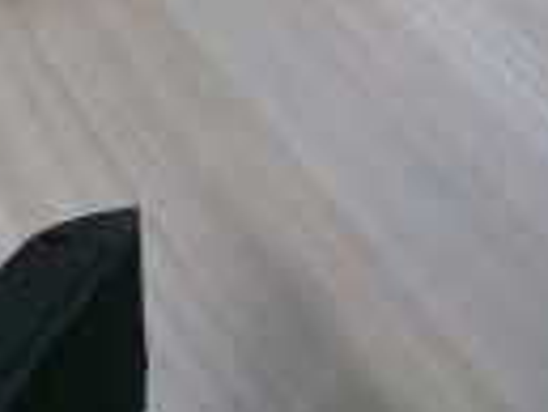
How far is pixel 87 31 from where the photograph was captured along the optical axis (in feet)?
0.531

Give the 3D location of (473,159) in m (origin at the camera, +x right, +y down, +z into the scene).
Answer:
(0.030, -0.007, 0.134)

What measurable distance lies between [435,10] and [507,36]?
0.042 feet

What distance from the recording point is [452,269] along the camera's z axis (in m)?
0.127

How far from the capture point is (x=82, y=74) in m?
0.158

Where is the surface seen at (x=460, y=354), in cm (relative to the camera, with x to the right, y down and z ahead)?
(2.5, 2.0, 12.2)

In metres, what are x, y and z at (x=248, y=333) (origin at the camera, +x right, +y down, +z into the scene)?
(-0.003, 0.018, 0.131)

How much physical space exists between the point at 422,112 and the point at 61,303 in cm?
7.7

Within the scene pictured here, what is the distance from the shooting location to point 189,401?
12.9cm

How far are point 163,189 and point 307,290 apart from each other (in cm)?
2.9

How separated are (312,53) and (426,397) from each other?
0.193 ft

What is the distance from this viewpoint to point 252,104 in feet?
0.484

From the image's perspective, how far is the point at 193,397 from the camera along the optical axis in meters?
0.129

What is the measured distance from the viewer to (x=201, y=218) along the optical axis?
141 millimetres

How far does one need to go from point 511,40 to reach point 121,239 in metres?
0.078

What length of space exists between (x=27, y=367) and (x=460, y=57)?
94mm

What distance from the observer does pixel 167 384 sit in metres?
0.130

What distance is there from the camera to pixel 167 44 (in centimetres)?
15.7
